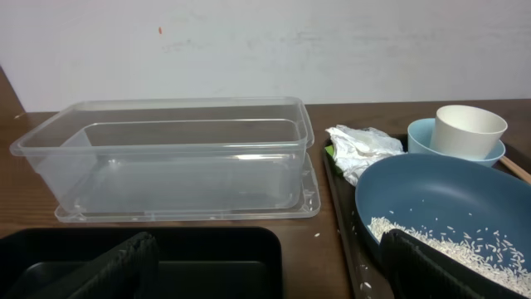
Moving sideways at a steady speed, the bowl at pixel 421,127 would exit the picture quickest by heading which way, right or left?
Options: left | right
right

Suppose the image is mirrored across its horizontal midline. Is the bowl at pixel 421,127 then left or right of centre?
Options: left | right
right

